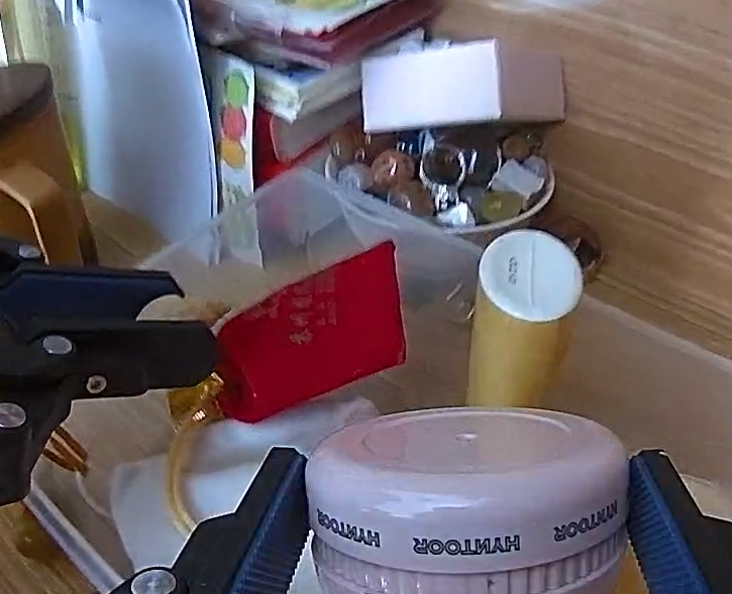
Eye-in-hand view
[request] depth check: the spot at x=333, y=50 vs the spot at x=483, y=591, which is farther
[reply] the spot at x=333, y=50
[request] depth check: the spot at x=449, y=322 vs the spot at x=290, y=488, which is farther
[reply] the spot at x=449, y=322
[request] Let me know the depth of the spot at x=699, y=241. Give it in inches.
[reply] ~11.2 in
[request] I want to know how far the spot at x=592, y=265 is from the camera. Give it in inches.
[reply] ~12.4 in
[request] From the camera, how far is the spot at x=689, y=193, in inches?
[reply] ~10.9 in
